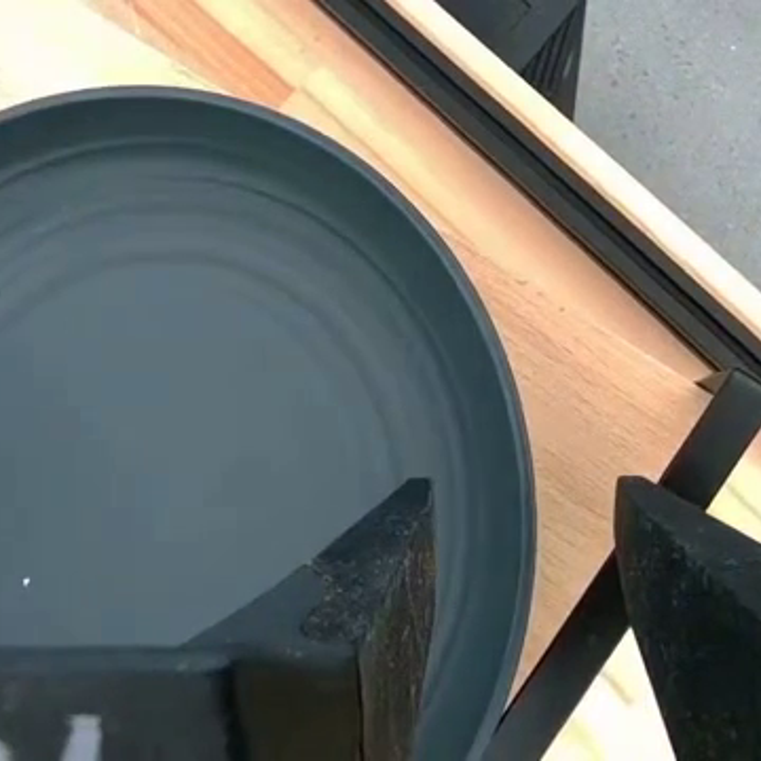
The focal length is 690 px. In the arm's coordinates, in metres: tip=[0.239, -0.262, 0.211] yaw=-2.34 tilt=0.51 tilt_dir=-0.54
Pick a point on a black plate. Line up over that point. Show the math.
Black plate: pixel (146, 339)
Where the gripper would land: (542, 494)
Error right in the image ≈ -0.103 m
Error up in the image ≈ 0.040 m
Image right, in the arm's axes = (cos(yaw), sin(yaw)) = (cos(-2.34), sin(-2.34)) = (-0.696, -0.718)
Image up, in the arm's axes = (-sin(yaw), cos(yaw)) = (0.718, -0.696)
Move = error right · image right + error up · image up = -0.103 · (-0.696, -0.718) + 0.040 · (0.718, -0.696) = (0.100, 0.046) m
New position = tip + move = (0.239, -0.262) + (0.100, 0.046) = (0.339, -0.216) m
Length of the move = √(0.100² + 0.046²) = 0.110 m
Lined up before the move (within 0.02 m)? 0.110 ≥ 0.02, so no
